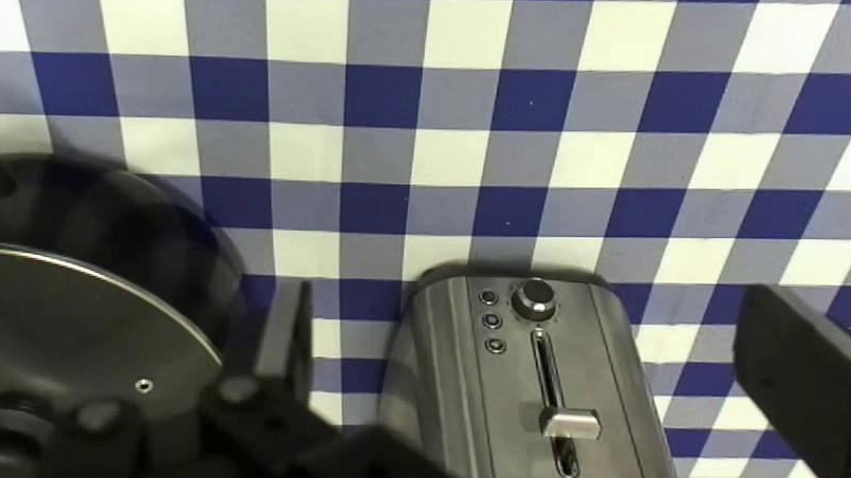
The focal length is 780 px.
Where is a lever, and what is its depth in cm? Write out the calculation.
Position in the image: (570, 423)
Endpoints: (539, 421), (599, 425)
Span in pixels = sqrt((599 - 539)^2 + (425 - 421)^2) = 60 px
True span ≈ 3.1 cm
Depth = focal length * true span / span in pixels = 780 * 3.1 / 60 = 40.3 cm
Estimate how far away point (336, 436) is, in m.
0.099
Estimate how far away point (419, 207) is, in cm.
50.2
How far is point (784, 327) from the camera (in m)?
0.144
